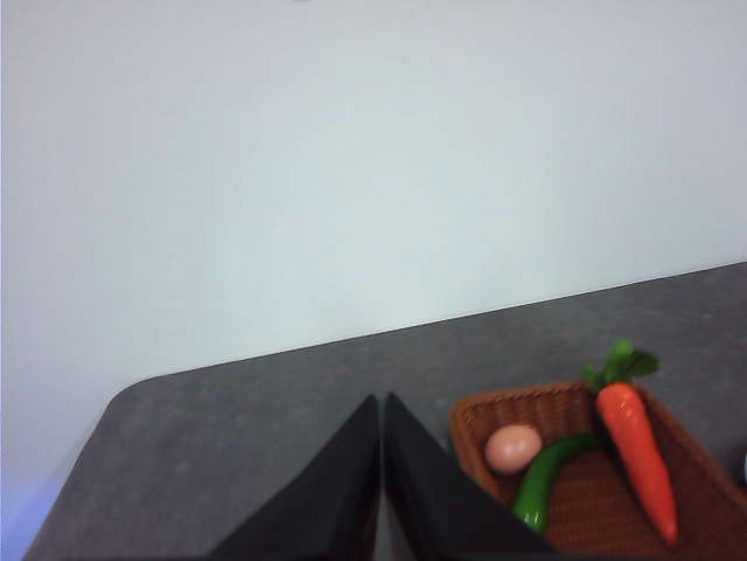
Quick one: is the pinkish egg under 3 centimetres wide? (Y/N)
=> N
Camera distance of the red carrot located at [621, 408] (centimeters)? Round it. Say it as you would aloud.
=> Forty-eight centimetres
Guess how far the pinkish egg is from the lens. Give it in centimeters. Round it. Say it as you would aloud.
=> Forty-nine centimetres
